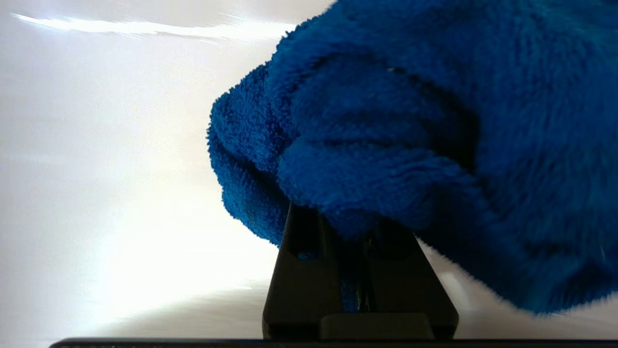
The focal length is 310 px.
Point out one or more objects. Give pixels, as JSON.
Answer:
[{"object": "towel", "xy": [410, 125]}]

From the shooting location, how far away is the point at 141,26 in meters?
0.190
